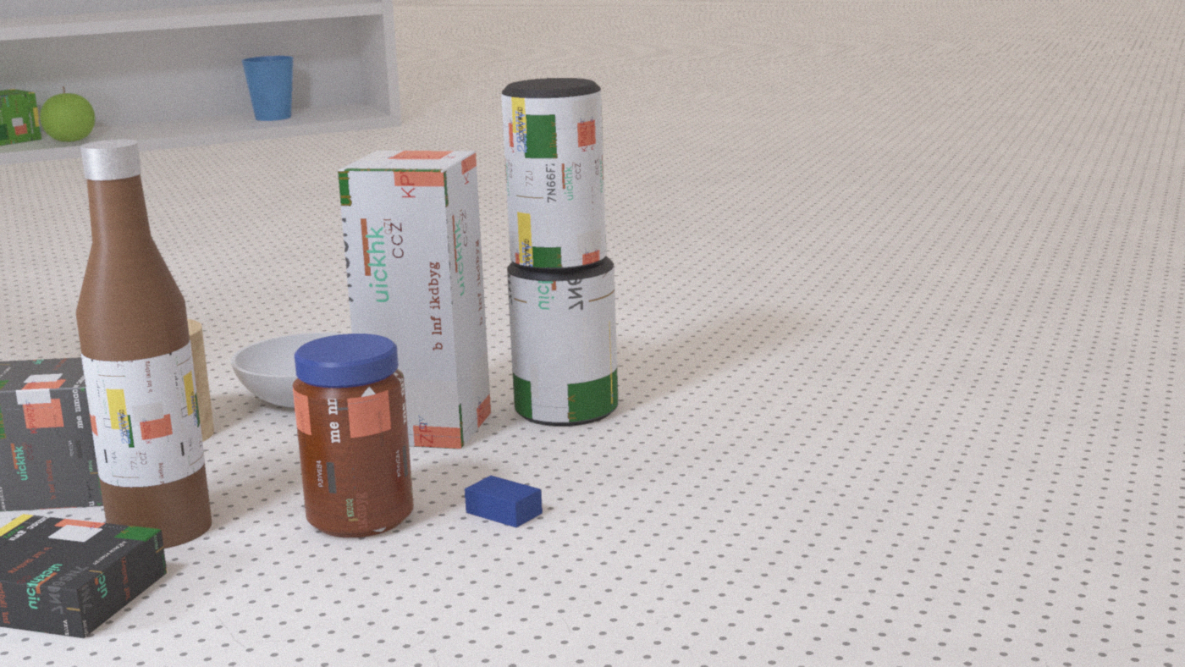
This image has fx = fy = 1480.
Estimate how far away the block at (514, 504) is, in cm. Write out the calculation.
Actual size ≈ 4.7 cm
Edges: (465, 490), (542, 512)
Size in pixels = sqrt((542 - 465)^2 + (512 - 490)^2) = 80 px
Distance from the camera = focal length * actual size / size in pixels = 1480 * 4.7 / 80 = 87.0 cm
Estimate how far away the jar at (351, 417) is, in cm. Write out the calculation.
Actual size ≈ 11.8 cm
Edges: (343, 334), (363, 537)
Size in pixels = sqrt((363 - 343)^2 + (537 - 334)^2) = 204 px
Distance from the camera = focal length * actual size / size in pixels = 1480 * 11.8 / 204 = 85.6 cm
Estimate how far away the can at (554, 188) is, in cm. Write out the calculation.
Actual size ≈ 12.8 cm
Edges: (550, 78), (557, 272)
Size in pixels = sqrt((557 - 550)^2 + (272 - 78)^2) = 194 px
Distance from the camera = focal length * actual size / size in pixels = 1480 * 12.8 / 194 = 97.6 cm
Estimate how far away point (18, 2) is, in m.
2.198
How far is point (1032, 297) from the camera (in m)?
1.279
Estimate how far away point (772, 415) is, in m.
1.026
